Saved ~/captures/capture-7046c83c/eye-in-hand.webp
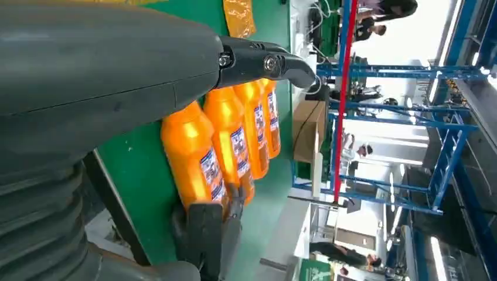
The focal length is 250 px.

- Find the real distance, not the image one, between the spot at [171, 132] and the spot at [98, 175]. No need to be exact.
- 10cm
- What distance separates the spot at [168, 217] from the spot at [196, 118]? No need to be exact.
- 17cm
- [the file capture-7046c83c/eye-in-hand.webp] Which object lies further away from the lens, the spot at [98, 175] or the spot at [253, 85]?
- the spot at [253, 85]
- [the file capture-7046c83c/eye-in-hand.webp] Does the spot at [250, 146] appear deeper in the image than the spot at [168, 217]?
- yes
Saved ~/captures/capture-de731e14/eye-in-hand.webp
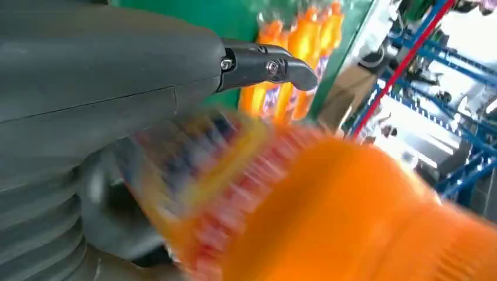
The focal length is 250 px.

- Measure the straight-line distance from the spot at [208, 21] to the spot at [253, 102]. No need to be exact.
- 16cm
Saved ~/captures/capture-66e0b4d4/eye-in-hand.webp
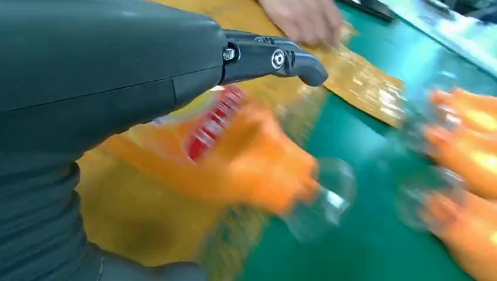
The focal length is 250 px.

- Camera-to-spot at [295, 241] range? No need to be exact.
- 17cm
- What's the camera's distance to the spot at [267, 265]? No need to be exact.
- 16cm
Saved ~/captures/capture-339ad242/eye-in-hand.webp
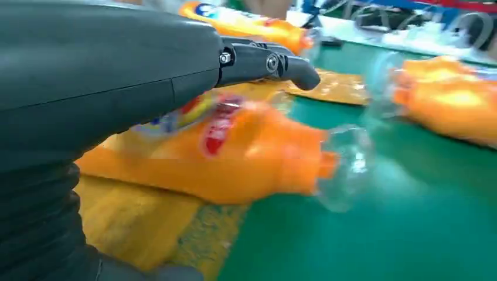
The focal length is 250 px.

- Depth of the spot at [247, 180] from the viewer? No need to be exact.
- 15cm
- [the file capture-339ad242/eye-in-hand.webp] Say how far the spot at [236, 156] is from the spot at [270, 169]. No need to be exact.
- 2cm
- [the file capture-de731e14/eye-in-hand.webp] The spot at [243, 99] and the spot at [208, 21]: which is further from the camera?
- the spot at [243, 99]
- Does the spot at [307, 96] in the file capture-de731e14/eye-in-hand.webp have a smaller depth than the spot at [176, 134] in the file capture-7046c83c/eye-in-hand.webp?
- no
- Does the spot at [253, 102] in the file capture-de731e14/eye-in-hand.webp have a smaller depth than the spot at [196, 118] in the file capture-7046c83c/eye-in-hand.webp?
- no
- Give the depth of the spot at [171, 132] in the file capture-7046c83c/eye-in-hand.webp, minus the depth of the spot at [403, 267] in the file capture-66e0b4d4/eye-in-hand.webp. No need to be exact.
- 16cm
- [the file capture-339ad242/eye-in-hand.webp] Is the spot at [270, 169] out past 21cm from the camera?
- no
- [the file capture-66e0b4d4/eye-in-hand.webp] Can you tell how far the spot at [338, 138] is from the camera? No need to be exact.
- 23cm
